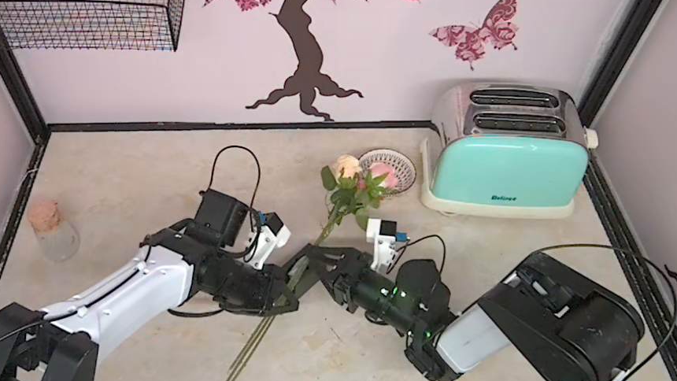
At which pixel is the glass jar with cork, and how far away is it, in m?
(58, 240), 0.988 m
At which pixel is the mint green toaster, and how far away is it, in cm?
(493, 160), 100.6 cm
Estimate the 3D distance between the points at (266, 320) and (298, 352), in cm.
13.2
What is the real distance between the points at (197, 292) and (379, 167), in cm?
48.7
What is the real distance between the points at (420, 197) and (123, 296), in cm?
68.9
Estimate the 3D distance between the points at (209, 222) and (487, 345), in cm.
36.3
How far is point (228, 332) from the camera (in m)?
0.94
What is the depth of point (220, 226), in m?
0.72
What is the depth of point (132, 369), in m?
0.91
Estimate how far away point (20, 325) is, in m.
0.47
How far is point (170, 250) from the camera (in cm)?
64.2
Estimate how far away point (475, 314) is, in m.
0.64
